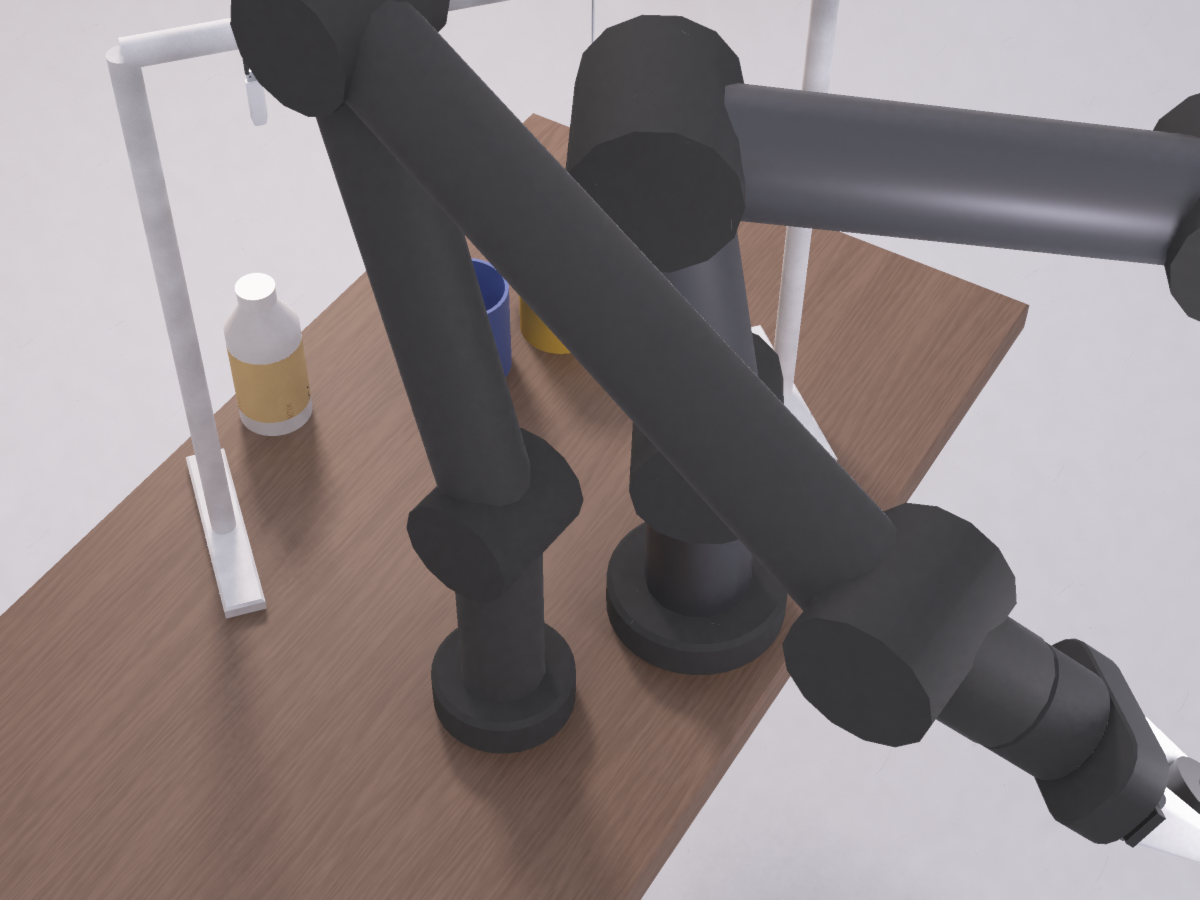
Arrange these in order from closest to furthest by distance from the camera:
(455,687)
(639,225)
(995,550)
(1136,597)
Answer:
(995,550)
(639,225)
(455,687)
(1136,597)

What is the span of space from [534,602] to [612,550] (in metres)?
0.21

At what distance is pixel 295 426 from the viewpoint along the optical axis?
4.814 ft

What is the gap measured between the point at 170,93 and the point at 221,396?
69.7cm

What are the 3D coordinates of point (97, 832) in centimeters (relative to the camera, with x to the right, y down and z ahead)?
(-33.2, 25.3, 122.0)

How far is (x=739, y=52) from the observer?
302.7cm

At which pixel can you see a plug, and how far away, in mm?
(256,100), 1127 mm

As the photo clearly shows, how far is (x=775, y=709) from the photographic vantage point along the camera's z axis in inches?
84.30

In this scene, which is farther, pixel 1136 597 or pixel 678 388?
pixel 1136 597

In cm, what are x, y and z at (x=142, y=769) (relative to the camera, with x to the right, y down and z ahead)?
(-31.1, 21.7, 125.3)

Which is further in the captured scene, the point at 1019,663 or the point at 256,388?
the point at 256,388

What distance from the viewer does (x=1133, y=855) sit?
2.01 m

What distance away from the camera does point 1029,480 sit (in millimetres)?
2388

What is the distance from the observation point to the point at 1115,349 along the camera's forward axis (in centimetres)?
255.6

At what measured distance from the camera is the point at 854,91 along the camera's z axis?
295.7cm

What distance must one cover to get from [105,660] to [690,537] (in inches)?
17.08

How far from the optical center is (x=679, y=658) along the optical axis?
129.4 cm

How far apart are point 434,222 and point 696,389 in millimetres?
220
